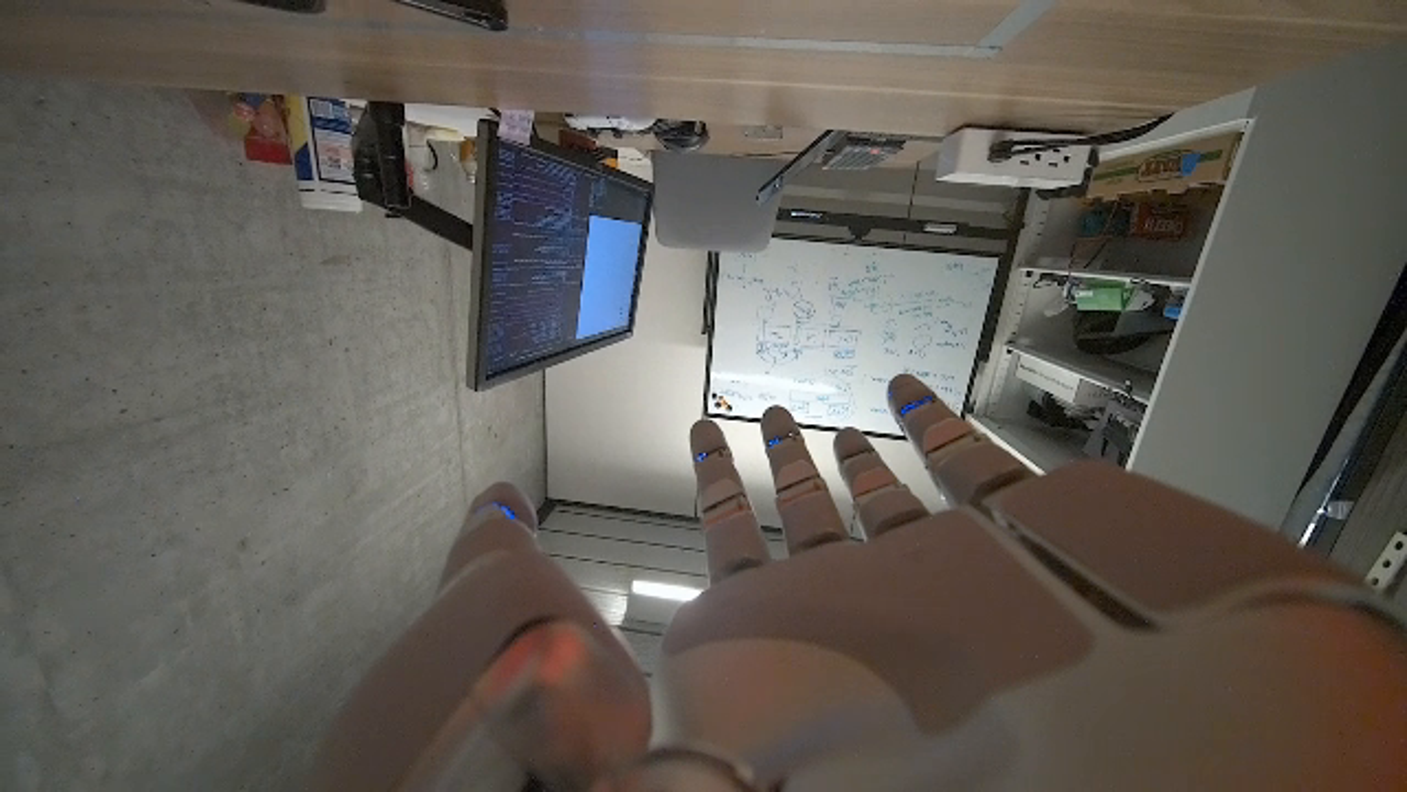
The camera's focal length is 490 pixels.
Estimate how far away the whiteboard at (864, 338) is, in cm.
212.2
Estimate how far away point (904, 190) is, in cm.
204.4
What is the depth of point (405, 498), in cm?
165.9
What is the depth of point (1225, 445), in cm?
133.3
